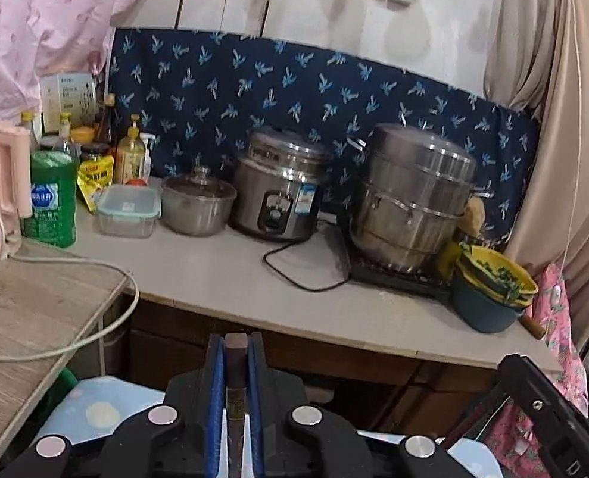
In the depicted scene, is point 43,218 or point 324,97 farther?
point 324,97

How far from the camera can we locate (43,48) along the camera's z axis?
26.45 inches

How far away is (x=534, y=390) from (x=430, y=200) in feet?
2.25

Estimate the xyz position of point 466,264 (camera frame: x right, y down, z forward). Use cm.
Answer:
(41.8, 5.8, 81.4)

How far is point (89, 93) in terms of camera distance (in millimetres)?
942

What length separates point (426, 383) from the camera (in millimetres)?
879

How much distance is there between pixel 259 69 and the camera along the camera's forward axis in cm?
100.9

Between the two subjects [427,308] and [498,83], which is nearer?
[427,308]

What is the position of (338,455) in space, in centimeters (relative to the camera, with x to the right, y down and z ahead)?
(1.1, 4.4, 6.6)

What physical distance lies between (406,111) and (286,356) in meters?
0.79

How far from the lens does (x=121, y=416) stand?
1.316 ft

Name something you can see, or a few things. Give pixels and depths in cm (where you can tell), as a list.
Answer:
- L-shaped counter (234, 279): 73.4 cm
- steamer pot (412, 196): 78.5 cm
- dark chopstick (234, 458)

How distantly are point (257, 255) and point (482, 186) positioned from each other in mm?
777

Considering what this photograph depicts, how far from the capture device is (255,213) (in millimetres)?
893

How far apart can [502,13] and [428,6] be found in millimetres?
302

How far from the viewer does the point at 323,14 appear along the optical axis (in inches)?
40.76

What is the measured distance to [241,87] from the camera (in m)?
1.03

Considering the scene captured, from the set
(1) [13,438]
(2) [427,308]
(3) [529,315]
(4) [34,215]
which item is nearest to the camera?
(1) [13,438]
